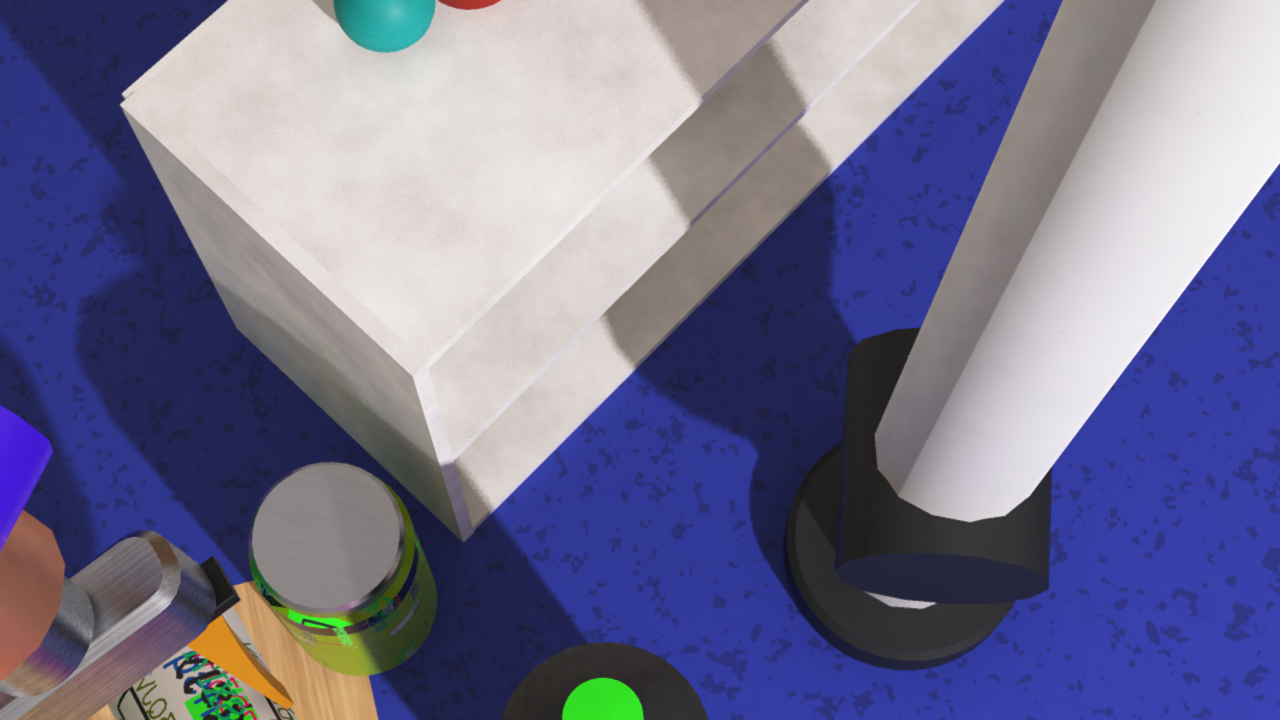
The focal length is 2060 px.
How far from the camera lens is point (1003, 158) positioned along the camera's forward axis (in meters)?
0.625

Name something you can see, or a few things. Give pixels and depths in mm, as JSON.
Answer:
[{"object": "jar", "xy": [343, 568], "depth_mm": 945}]

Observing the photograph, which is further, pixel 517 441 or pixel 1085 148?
pixel 517 441

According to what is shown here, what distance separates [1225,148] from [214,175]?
0.472 m

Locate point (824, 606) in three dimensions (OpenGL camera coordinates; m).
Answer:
(0.094, -0.126, -1.057)

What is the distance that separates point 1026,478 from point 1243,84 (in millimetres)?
359

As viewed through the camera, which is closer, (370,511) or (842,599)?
(370,511)

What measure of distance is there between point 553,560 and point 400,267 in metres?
0.291

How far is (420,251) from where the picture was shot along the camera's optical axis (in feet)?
2.808

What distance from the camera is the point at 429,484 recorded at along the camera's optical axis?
3.392 ft

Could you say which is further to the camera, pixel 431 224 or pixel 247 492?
pixel 247 492

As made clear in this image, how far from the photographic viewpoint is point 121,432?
3.678 ft

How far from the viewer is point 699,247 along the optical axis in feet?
3.773

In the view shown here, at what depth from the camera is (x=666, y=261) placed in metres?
1.147

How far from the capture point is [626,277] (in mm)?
998

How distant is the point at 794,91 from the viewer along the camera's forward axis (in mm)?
1031

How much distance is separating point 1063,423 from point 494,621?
1.370 ft

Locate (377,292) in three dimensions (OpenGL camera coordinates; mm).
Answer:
(-108, 28, -850)
